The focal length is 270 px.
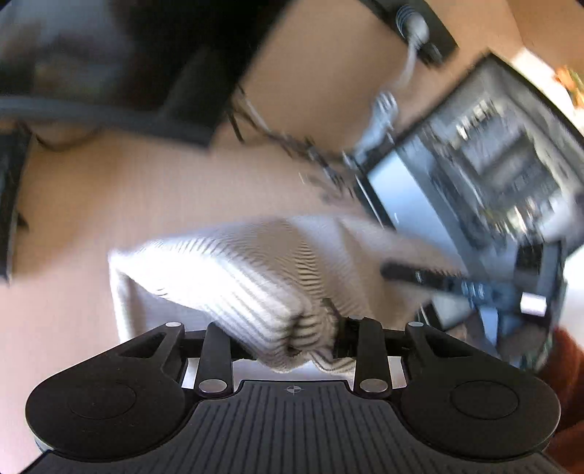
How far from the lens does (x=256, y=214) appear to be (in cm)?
32.4

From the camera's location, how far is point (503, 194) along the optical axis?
1.058 feet

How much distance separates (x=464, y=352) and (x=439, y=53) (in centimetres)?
52.8

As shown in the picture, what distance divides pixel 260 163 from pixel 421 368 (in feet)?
1.216

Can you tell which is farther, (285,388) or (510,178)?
(510,178)

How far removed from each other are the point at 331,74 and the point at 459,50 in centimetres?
27.9

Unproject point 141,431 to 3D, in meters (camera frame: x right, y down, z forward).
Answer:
(-0.031, 0.039, 0.041)

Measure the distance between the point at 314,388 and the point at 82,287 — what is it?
19.1 centimetres

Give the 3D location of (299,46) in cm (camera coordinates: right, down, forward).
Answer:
(1.3, -28.6, 32.4)

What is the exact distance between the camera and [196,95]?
0.171 m

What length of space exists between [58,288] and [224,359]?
0.169 meters

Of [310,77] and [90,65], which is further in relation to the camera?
[310,77]

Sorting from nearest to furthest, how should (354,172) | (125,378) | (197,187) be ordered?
1. (125,378)
2. (197,187)
3. (354,172)

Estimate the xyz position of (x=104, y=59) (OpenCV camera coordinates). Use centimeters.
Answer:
(-12.5, -12.3, 12.0)

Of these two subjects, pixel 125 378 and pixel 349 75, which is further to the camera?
pixel 349 75

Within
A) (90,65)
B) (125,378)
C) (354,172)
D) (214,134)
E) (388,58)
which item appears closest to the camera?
(125,378)

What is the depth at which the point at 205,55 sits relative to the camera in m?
0.149

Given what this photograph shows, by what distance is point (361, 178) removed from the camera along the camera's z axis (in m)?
0.527

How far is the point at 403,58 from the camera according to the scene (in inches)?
14.66

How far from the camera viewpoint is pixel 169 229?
0.788 ft

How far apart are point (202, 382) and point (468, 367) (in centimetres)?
7.3

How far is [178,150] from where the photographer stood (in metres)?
0.307

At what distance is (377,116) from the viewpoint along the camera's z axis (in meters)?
0.470
